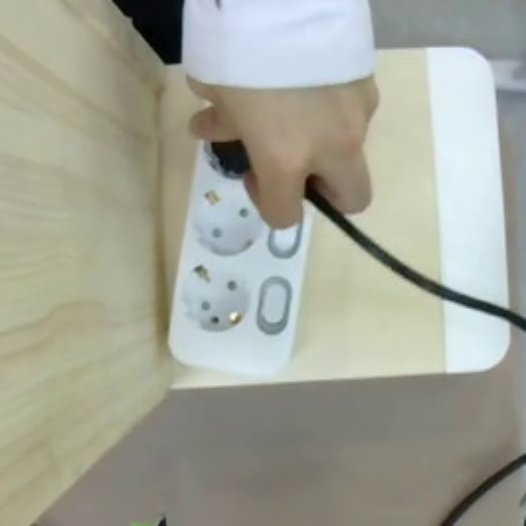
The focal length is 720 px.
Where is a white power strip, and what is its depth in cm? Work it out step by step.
Location: (242, 267)
Edge pixels: (180, 252), (303, 273)
Size in the image = √((303 - 180)² + (273 - 252)²) = 125 px
Real size ≈ 6.8 cm
Distance = focal length × real size / size in the image = 720 × 6.8 / 125 = 39.2 cm
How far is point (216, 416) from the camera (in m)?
0.487
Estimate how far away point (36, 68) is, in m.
0.215
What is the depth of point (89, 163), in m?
0.277
